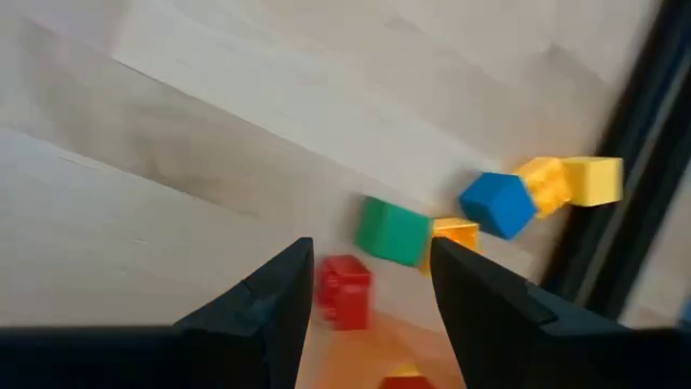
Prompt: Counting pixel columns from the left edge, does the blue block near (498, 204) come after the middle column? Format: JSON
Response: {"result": "yes"}

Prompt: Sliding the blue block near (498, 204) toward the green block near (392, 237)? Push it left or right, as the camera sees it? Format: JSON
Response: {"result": "left"}

